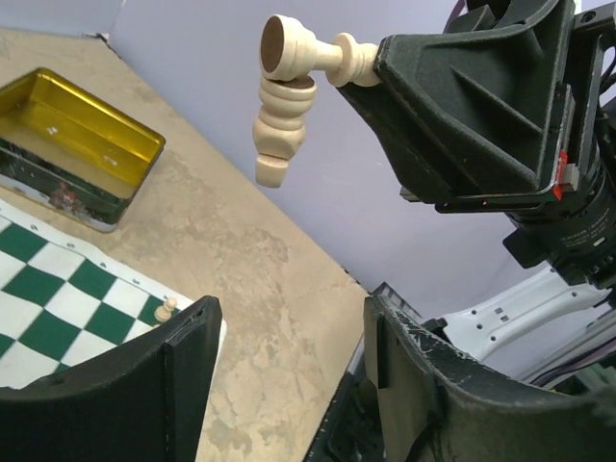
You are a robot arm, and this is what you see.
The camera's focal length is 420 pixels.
Relative to my fingers, the board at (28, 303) is on my left.
